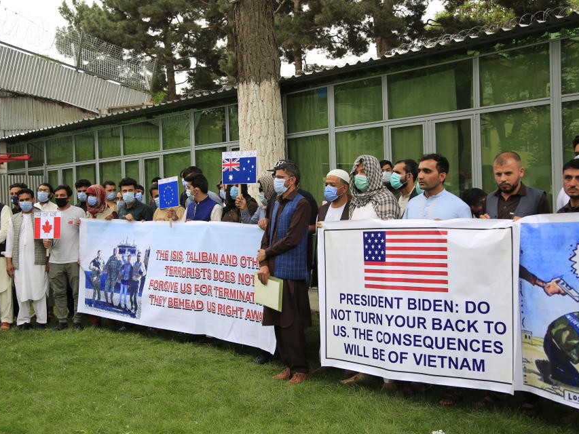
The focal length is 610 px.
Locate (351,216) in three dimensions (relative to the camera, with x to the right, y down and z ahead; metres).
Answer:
(0.57, 0.00, 5.58)

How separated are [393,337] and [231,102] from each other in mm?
8095

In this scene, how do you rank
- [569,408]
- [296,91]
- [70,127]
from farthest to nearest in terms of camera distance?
[70,127] → [296,91] → [569,408]

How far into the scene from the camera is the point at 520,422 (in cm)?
435

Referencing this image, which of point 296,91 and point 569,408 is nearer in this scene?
point 569,408

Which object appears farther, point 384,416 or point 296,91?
point 296,91

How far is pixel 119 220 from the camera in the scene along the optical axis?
8.06m

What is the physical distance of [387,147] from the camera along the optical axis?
31.4 ft

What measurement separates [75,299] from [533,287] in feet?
20.7

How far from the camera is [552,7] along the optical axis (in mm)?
16779

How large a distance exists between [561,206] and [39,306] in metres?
6.85

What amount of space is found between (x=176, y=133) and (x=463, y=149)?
6.84 m

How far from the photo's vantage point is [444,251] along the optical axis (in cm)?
460

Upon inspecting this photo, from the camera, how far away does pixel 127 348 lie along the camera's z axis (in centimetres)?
711

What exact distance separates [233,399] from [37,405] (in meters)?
1.68

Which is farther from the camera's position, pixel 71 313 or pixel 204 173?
pixel 204 173

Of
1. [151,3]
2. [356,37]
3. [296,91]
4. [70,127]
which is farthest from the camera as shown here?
[151,3]

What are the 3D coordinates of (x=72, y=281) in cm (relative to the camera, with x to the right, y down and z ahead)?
(-298, 88, 838)

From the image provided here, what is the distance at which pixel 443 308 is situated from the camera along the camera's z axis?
458 cm

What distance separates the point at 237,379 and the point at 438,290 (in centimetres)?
218

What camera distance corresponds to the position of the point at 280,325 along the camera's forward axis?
5.71 meters

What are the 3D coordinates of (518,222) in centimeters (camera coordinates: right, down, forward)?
(161, 4, 433)

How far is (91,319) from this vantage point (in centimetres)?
850
